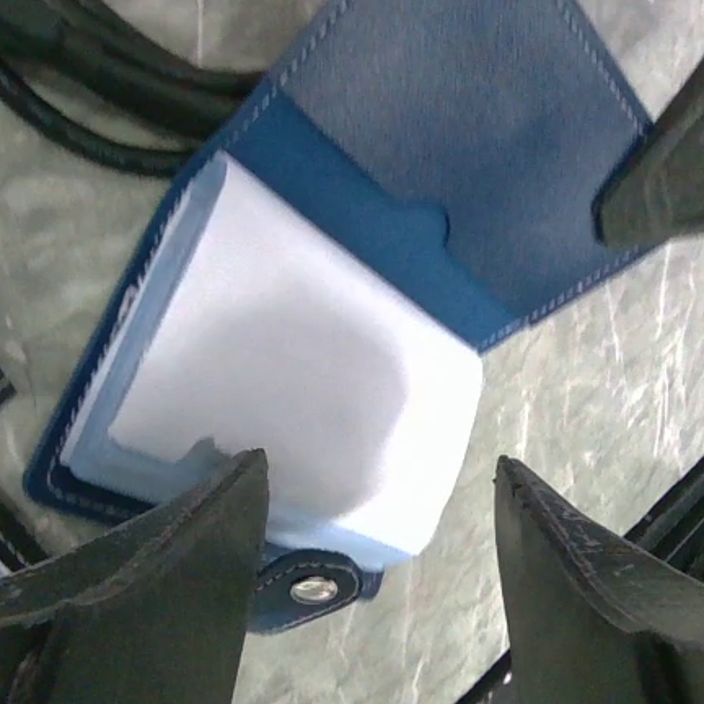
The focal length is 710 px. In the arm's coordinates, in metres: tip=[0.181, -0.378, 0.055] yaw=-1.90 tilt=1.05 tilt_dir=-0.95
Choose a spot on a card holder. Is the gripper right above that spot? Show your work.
Card holder: pixel (292, 365)
Going straight down, the gripper lands at: (319, 453)
Offset right in the picture ≈ -0.008 m
Offset up in the picture ≈ 0.020 m
Picture right, in the arm's axes = (cos(yaw), sin(yaw)) = (cos(-1.90), sin(-1.90)) = (-0.323, -0.946)
Picture up, in the arm's axes = (-sin(yaw), cos(yaw)) = (0.946, -0.323)
Move = offset right × picture right + offset up × picture up = -0.008 × (-0.323, -0.946) + 0.020 × (0.946, -0.323) = (0.022, 0.001) m
Goal = tip + move = (0.181, -0.378) + (0.022, 0.001) = (0.203, -0.377) m
Length of the move = √(0.022² + 0.001²) = 0.022 m
Lined up (within 0.02 m)? 0.022 ≥ 0.02, so no
